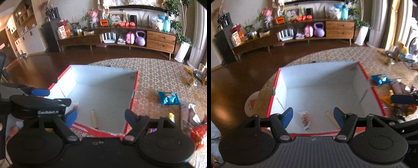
Between the point at (x=356, y=31) and the tan stick snack @ (x=330, y=118), the one lying at greater depth is the point at (x=356, y=31).
The blue bag @ (x=380, y=80) appears at a camera distance of 337 millimetres.
The point at (x=383, y=84) is at a depth of 359 millimetres.
The point at (x=277, y=11) has a depth from the camera of 1219 millimetres.
The picture puts the point at (x=247, y=106) at a depth of 689 millimetres.
The distance from the point at (x=374, y=158) to the tan stick snack @ (x=330, y=118) is 262 millimetres.
A straight line from the blue bag @ (x=380, y=80) to the point at (x=357, y=17) would be 1611 millimetres long.
Comparing how far the point at (x=367, y=99) and the point at (x=357, y=17) are from the camera, the farther is the point at (x=357, y=17).
